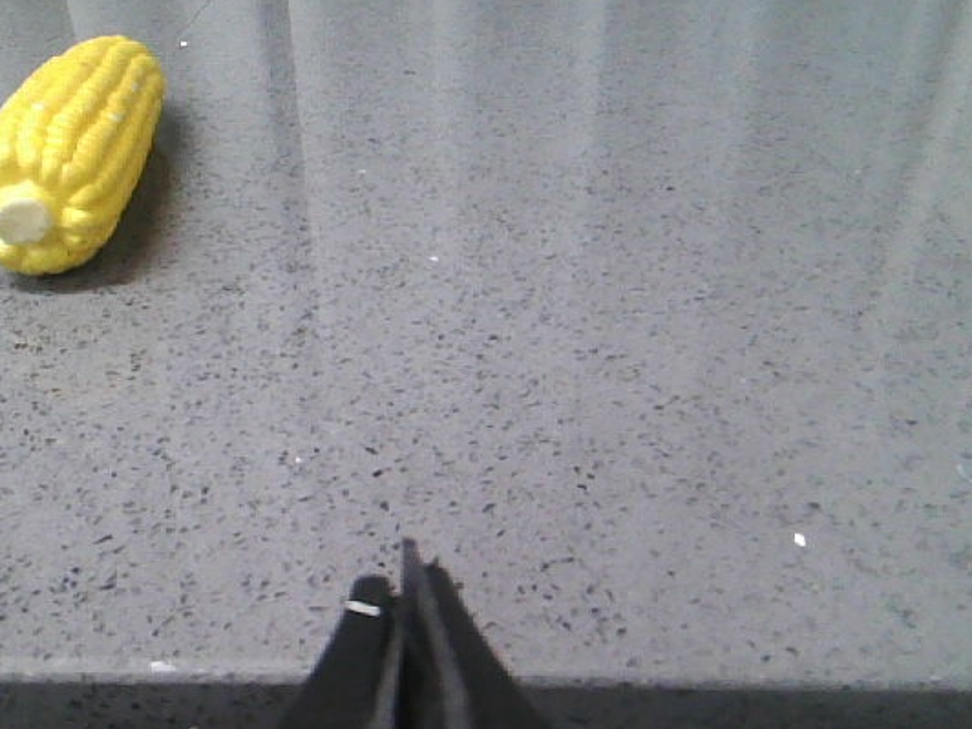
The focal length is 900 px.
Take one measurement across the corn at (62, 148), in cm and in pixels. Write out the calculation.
Physical size: about 5.4 cm
Opposite edges: (6, 101), (129, 204)
Size in the image = sqrt((129 - 6)^2 + (204 - 101)^2) = 160 px
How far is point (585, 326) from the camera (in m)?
0.260
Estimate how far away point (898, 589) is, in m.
0.179
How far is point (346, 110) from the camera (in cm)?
41.8
